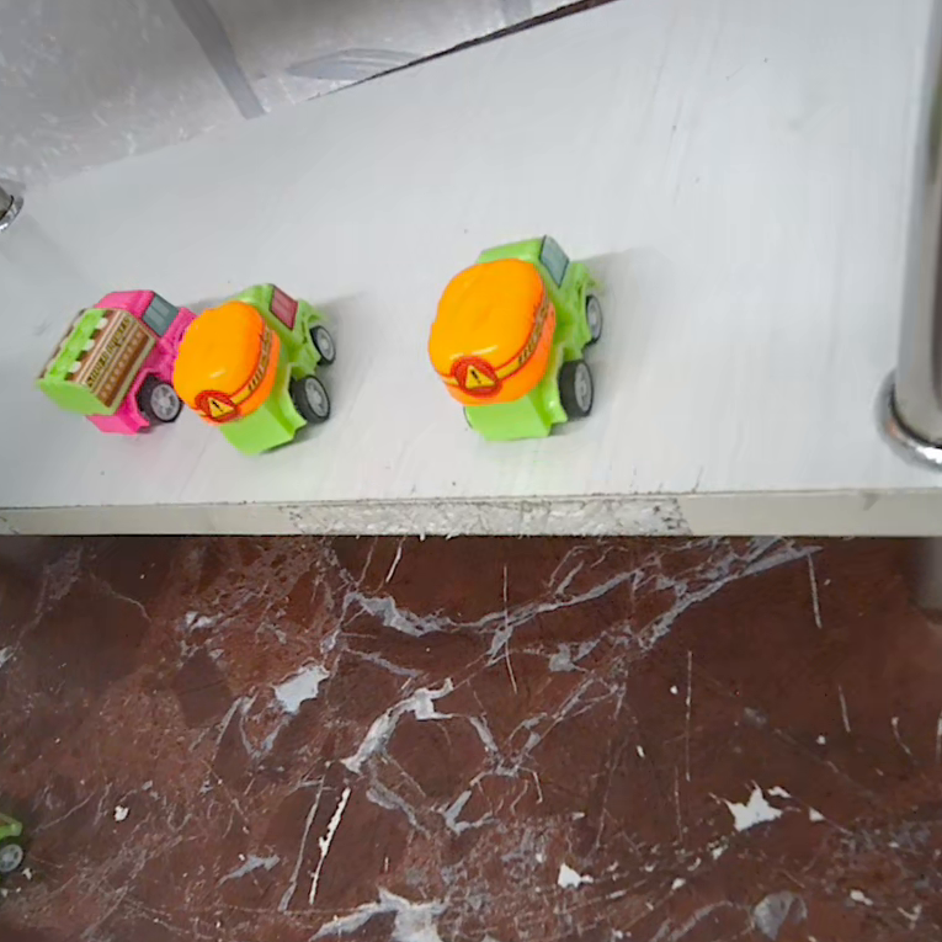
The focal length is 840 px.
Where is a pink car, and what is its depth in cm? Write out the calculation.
Position in the image: (110, 371)
Opposite edges: (92, 423), (166, 299)
Apparent size = √((166 - 92)² + (423 - 299)²) = 144 px
Physical size ≈ 4.6 cm
Distance from the camera = focal length × physical size / apparent size = 840 × 4.6 / 144 = 26.8 cm
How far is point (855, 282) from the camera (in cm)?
19.0
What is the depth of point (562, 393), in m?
0.197
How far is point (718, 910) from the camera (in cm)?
20.1
